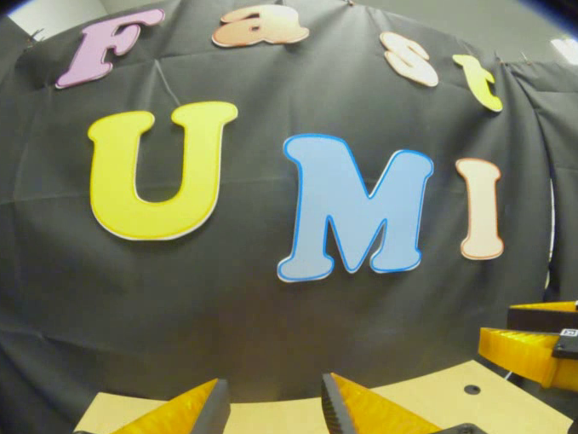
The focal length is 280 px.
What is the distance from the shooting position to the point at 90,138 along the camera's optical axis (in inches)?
17.41

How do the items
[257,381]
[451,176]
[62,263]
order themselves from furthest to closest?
1. [451,176]
2. [257,381]
3. [62,263]

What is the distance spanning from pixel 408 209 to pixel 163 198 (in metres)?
0.504

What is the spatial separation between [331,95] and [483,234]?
557 millimetres

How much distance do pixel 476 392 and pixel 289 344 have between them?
0.582 m

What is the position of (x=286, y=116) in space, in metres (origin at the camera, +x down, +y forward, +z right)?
(-0.232, 0.517, -0.003)

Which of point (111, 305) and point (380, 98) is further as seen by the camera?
point (380, 98)

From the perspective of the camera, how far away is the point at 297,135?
0.519 meters

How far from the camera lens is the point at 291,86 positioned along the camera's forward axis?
1.702 feet

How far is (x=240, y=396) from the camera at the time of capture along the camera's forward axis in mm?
493

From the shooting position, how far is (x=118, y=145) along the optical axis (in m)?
0.449

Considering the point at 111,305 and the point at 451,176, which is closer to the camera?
the point at 111,305

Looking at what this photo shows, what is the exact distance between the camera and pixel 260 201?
1.662 feet

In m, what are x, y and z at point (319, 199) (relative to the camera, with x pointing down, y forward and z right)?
(-0.040, 0.525, 0.059)

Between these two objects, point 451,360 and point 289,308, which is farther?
point 451,360

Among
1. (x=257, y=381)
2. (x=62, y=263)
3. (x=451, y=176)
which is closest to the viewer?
(x=62, y=263)

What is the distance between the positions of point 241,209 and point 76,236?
0.351m

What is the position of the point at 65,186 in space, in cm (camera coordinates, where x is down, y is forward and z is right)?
(-9.9, 43.2, -46.4)

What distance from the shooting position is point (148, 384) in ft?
1.463

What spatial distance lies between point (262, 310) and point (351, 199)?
30.8 centimetres

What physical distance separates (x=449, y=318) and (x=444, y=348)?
11.6 cm

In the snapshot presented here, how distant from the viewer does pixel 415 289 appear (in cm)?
58.4

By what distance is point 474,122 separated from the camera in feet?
2.060
